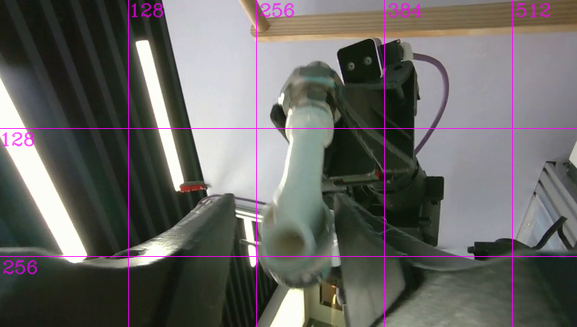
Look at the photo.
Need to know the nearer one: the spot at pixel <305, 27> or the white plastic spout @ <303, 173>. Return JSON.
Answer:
{"estimate": "white plastic spout @ <303, 173>"}
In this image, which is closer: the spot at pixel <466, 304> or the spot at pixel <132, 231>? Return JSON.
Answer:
{"estimate": "spot at pixel <466, 304>"}
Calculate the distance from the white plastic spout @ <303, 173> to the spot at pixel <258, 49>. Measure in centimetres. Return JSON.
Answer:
{"estimate_cm": 65.9}
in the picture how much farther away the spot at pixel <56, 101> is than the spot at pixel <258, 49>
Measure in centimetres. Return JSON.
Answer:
{"estimate_cm": 90.9}
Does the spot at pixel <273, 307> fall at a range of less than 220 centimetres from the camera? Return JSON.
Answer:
{"estimate": false}
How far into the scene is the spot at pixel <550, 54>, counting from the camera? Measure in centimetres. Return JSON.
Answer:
{"estimate_cm": 51.8}
